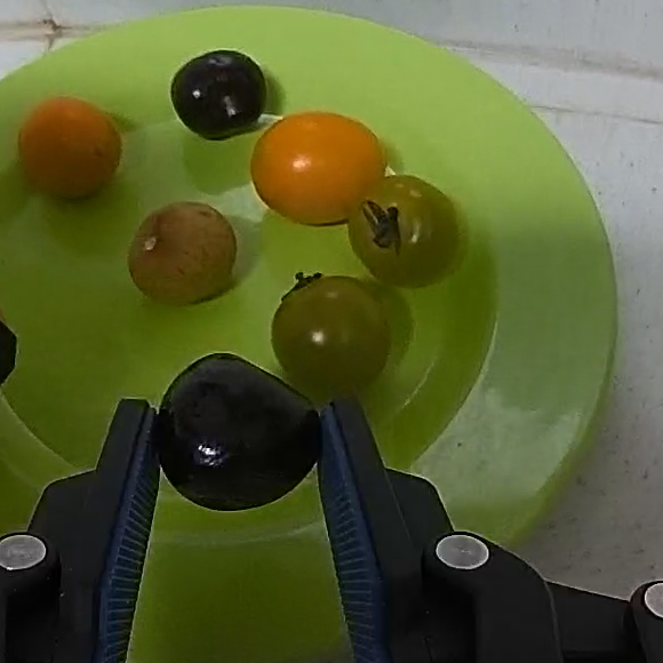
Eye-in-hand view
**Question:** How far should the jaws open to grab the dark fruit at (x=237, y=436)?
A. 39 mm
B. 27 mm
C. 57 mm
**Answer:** B.

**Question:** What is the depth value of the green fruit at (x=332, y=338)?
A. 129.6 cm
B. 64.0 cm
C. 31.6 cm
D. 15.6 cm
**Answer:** D.

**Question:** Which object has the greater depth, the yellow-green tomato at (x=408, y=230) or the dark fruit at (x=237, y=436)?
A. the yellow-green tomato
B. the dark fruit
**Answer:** A.

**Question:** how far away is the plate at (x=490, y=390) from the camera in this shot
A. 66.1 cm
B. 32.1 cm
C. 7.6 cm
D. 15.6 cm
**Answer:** D.

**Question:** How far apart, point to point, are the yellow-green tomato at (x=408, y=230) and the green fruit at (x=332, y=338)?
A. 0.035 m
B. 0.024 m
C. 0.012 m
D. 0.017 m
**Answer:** A.

